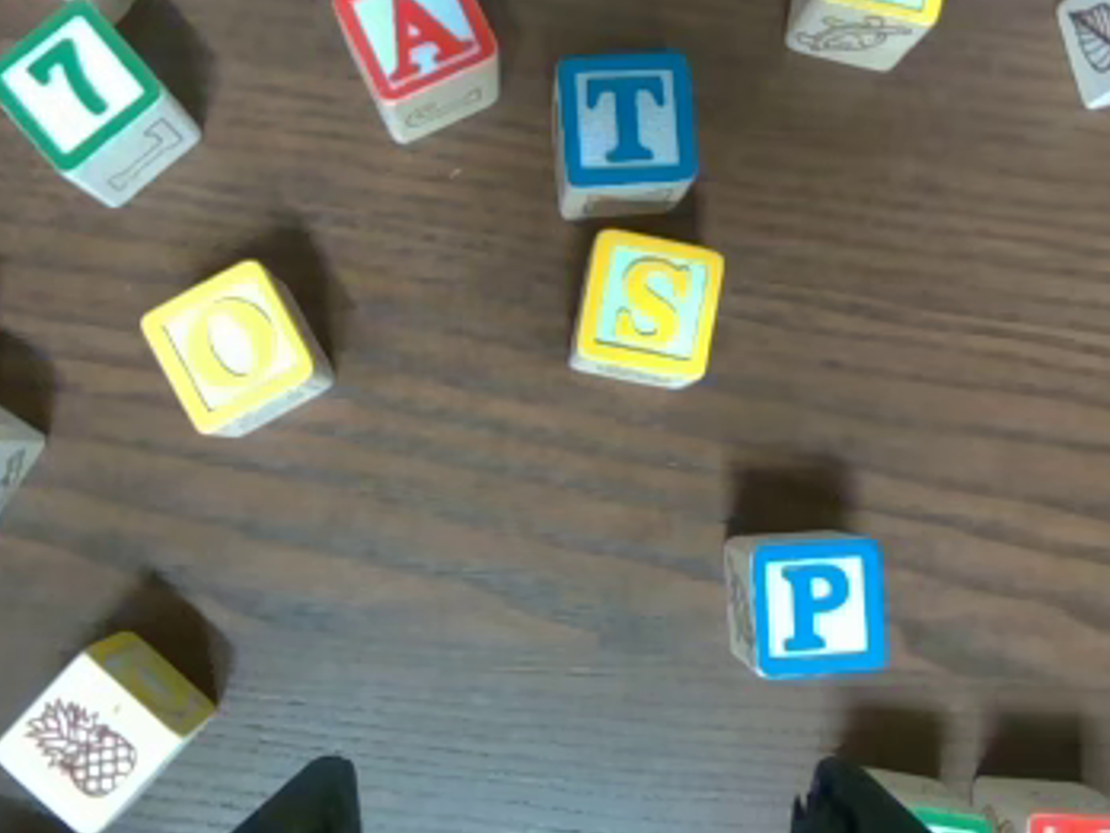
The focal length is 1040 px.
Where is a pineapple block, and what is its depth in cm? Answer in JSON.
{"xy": [122, 710], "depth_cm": 22.5}
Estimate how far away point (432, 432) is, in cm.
26.1
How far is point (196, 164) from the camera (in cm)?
25.9
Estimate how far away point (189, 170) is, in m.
0.259
